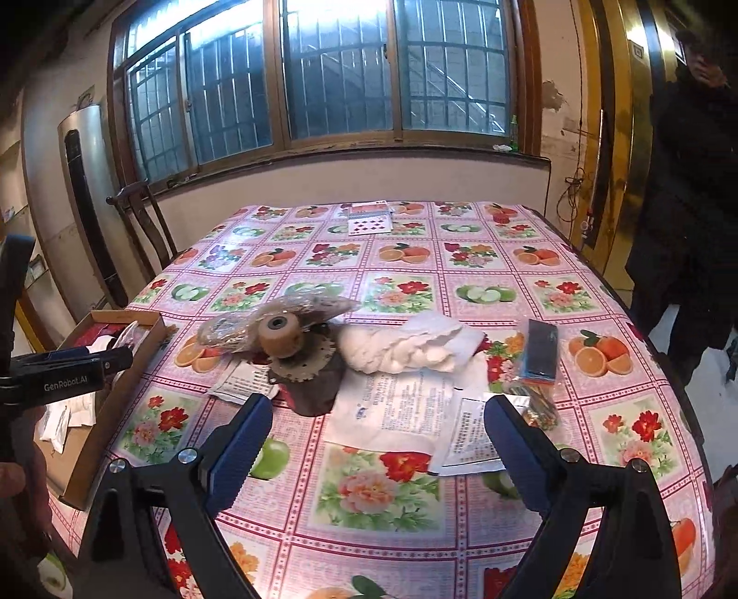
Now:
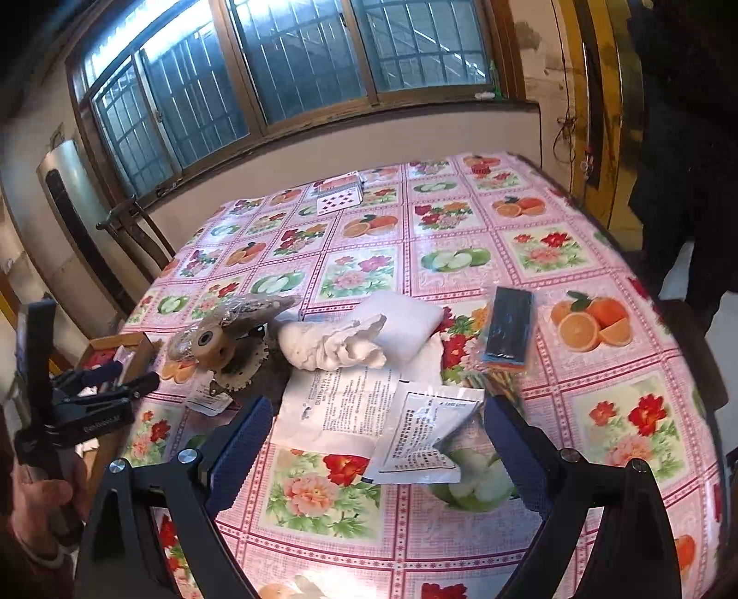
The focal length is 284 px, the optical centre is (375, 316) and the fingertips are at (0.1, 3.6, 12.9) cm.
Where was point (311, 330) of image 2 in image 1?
[379, 333]
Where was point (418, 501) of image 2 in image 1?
[474, 493]
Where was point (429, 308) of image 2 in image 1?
[472, 330]
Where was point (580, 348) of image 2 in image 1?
[593, 373]
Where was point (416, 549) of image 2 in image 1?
[476, 537]
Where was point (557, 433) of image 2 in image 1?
[580, 437]
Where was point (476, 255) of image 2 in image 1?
[504, 292]
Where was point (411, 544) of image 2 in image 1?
[471, 532]
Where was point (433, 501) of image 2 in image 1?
[487, 492]
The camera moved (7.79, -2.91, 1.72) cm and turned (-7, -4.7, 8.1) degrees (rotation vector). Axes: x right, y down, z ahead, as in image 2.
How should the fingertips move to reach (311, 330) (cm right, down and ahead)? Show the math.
In image 1: (379, 333)
Lens distortion: small
Without the rotation = (379, 333) rotated by (7, 4.7, -8.1) degrees = (402, 296)
Shift in x = 402 - 311 = 91 px
Pixels from centre = 402 - 375 = 27 px
Depth = (focal length × move right - pixels from centre × move ahead) / shift = (284 × 7.79 - 27 × 1.72) / 91 = (2212.36 - 46.44) / 91 = 2165.92 / 91 = 23.8 cm
Right of the camera ≈ -5.5 cm
Down from the camera ≈ 1.2 cm
Offset = (right, down, depth) - fingertips = (-5.5, 1.2, 23.8) - (0.1, 3.6, 12.9) = (-5.6, -2.4, 10.9) cm
Would closing now pinch that exact spot? no
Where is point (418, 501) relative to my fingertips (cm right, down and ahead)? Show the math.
In image 1: (474, 493)
Lens distortion: too large to triangulate
Depth ≈ 16.7 cm
Right of the camera ≈ 3.0 cm
Down from the camera ≈ 12.9 cm
Offset = (right, down, depth) - fingertips = (3.0, 12.9, 16.7) - (0.1, 3.6, 12.9) = (2.9, 9.3, 3.8) cm
Would closing now pinch that exact spot? no
